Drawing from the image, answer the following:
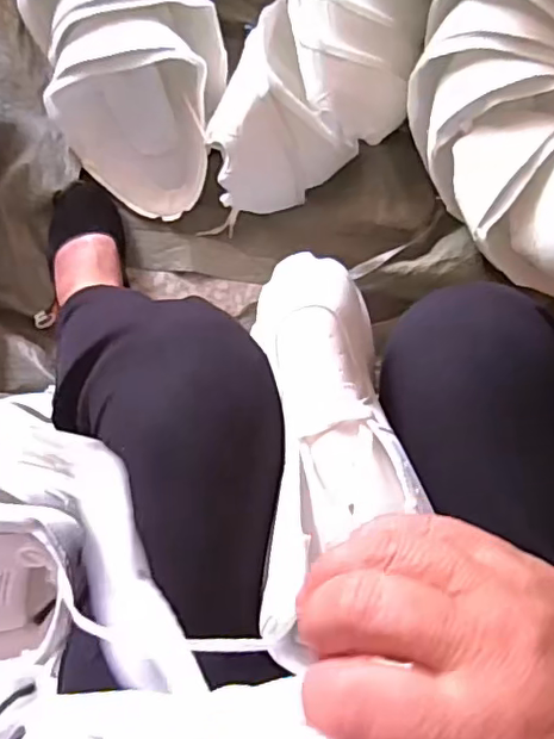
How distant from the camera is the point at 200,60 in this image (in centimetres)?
74.4

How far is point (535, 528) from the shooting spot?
0.37m

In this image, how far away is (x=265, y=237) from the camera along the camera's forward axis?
33.53 inches

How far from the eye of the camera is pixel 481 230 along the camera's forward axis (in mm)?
701

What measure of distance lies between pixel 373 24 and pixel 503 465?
58.7cm

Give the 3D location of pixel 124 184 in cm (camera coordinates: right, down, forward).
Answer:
(-18.6, -23.2, 85.5)

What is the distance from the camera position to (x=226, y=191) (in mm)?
770

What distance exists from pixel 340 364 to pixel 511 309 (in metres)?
0.12

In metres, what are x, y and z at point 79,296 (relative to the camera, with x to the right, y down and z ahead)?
(-0.212, -0.080, 0.749)

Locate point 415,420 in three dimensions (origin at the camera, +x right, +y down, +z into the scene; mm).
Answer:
(84, 30, 391)

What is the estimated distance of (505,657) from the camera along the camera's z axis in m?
0.19

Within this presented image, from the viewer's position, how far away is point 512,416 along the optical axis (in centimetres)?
38.2

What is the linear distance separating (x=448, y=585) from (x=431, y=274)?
2.054 ft

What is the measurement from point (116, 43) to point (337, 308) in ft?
1.78

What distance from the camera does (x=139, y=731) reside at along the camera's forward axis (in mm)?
415

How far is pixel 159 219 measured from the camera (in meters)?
0.86
